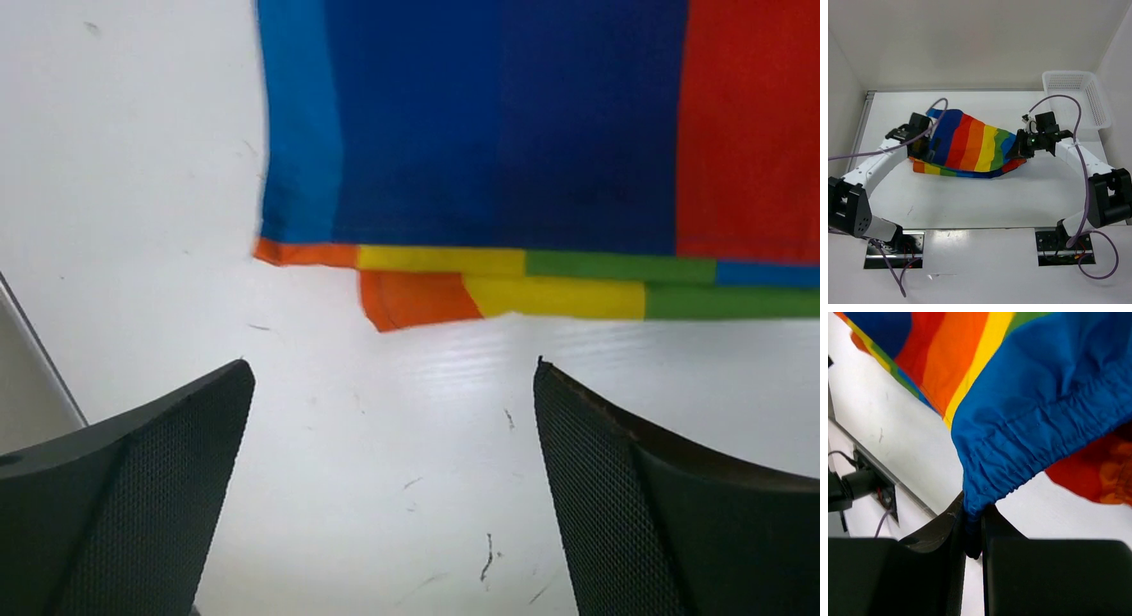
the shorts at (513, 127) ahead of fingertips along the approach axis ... 4.2 inches
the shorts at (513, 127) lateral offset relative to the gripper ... 1.9 inches right
